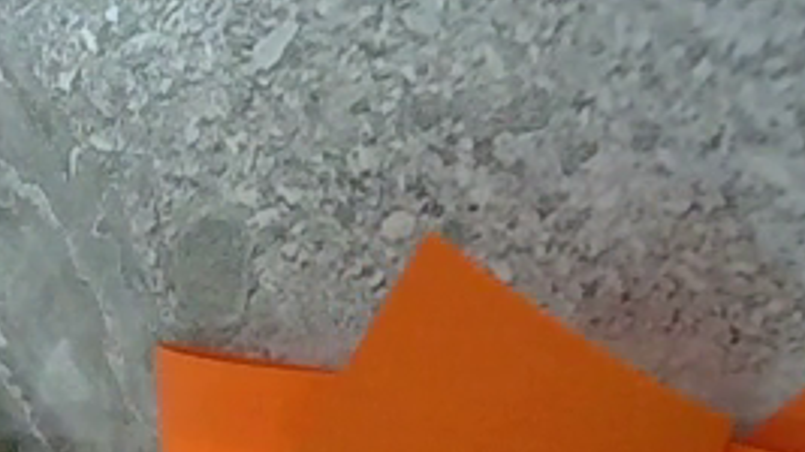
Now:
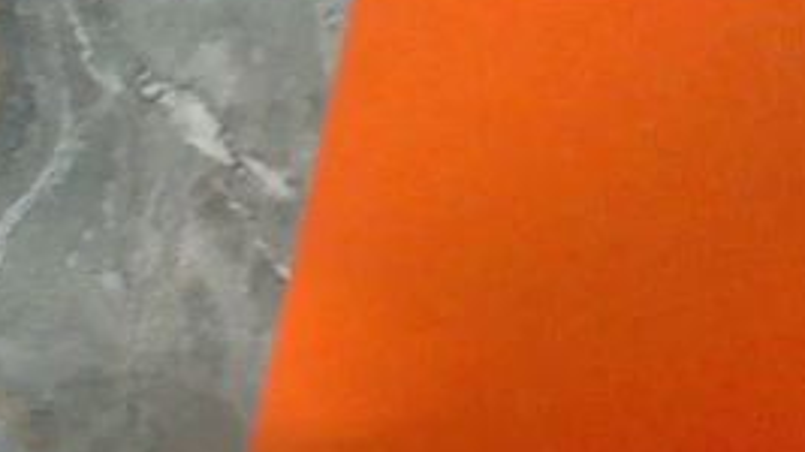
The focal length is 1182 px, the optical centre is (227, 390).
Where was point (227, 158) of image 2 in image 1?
out of view
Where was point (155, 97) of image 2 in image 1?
out of view
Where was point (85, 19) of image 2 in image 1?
out of view
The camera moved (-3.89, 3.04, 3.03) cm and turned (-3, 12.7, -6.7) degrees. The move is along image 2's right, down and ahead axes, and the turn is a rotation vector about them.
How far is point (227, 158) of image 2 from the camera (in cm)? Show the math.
Match in image 1: out of view, so can't triangulate
Estimated depth ~ 9.9 cm
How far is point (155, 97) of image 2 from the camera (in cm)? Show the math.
Match in image 1: out of view, so can't triangulate
Estimated depth ~ 10.2 cm
